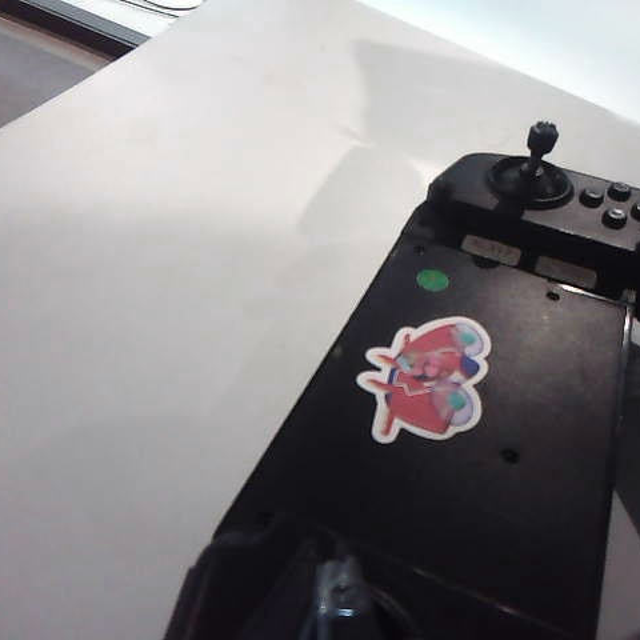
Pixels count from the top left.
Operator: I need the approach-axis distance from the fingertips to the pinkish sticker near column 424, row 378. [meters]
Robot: 0.074 m forward.
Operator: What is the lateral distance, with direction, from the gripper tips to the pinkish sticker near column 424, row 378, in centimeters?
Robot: 2.0 cm right, roughly.
